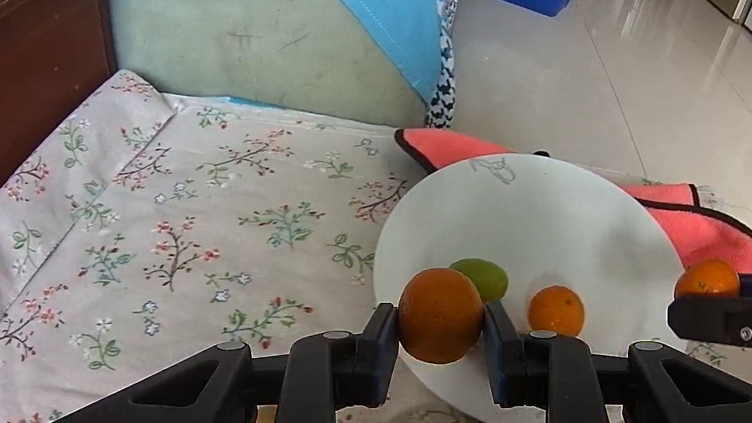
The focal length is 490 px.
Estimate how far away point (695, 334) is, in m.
0.161
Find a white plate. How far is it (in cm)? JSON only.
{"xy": [546, 219], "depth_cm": 33.7}
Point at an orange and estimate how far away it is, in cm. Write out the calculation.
Pixel: (441, 310)
Endpoints: (440, 268), (440, 363)
Size in the image = 363 - 268 = 95 px
Actual size ≈ 2.9 cm
Distance = focal length × actual size / size in the image = 490 × 2.9 / 95 = 15.0 cm
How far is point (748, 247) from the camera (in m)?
0.313
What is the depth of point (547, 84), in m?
1.257
